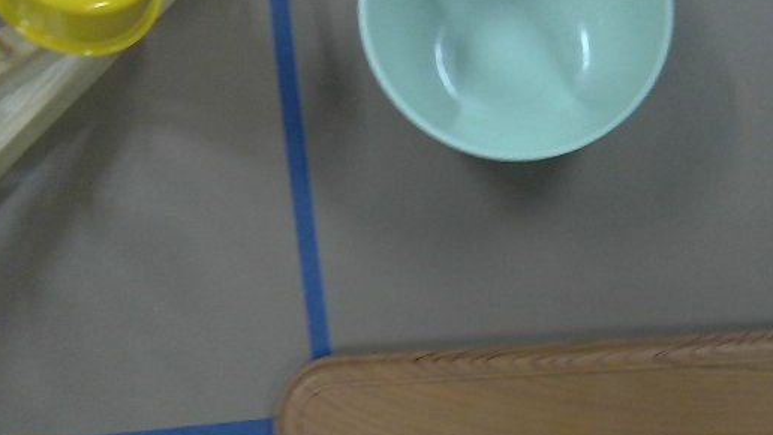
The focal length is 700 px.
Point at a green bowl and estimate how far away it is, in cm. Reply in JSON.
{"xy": [516, 33], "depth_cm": 34.7}
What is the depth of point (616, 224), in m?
0.347
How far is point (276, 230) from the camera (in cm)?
35.0
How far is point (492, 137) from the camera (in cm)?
32.8
